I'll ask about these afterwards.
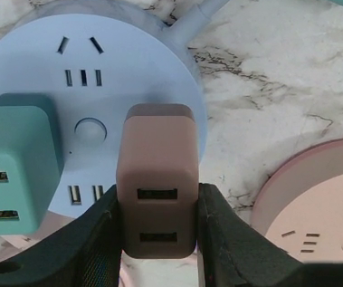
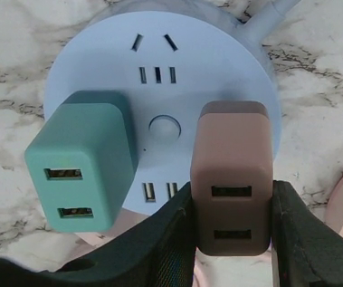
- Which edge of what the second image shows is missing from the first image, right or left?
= left
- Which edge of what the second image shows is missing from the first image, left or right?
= left
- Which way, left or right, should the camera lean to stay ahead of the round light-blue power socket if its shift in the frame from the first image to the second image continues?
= right
